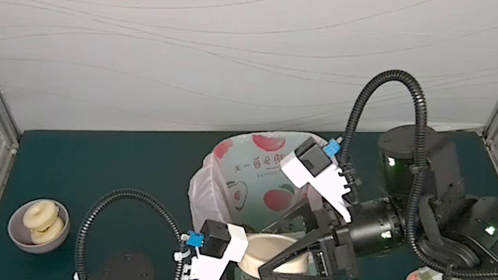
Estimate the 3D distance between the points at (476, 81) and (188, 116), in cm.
68.0
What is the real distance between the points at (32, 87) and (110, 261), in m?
0.780
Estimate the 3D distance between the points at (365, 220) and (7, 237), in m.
0.725
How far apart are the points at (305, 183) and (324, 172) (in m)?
0.022
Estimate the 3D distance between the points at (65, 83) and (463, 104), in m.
0.946
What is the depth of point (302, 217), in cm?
60.0
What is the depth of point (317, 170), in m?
0.526
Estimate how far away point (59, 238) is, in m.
0.976
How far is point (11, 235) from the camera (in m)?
0.971
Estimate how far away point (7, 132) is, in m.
1.224
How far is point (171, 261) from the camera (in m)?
0.528
